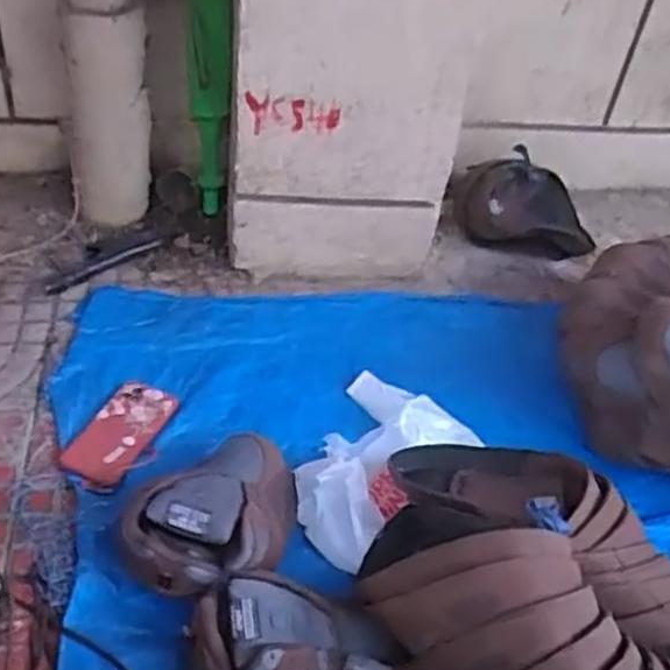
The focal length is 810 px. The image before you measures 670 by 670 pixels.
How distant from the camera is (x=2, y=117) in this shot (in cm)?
137.2

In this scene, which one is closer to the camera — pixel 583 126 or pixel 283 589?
pixel 283 589

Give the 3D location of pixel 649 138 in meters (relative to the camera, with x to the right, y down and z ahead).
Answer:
(0.541, -0.336, 1.498)

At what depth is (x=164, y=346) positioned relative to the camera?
1.137m

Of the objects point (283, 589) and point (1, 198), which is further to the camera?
point (1, 198)

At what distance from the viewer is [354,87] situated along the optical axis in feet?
3.568

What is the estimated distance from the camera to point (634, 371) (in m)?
0.969

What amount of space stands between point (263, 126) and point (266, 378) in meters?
0.339

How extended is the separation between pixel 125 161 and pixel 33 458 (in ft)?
1.735

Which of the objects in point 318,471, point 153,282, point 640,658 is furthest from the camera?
point 153,282

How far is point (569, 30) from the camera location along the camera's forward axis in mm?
1368

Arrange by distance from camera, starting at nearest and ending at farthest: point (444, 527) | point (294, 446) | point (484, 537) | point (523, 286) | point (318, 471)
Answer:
1. point (484, 537)
2. point (444, 527)
3. point (318, 471)
4. point (294, 446)
5. point (523, 286)

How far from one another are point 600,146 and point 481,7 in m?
0.531

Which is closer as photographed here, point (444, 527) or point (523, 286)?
point (444, 527)

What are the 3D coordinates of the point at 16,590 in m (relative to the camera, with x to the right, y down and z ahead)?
(-0.335, 0.268, 0.801)

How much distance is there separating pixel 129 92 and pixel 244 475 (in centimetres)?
65.7

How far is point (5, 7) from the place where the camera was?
4.054ft

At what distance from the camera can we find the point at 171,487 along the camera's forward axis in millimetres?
805

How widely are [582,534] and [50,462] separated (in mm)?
603

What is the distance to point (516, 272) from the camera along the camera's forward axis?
1.359m

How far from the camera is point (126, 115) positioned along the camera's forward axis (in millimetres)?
1244

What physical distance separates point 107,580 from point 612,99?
1.142 metres

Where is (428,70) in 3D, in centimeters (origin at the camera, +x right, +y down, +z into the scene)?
(11.4, -33.3, 108.2)
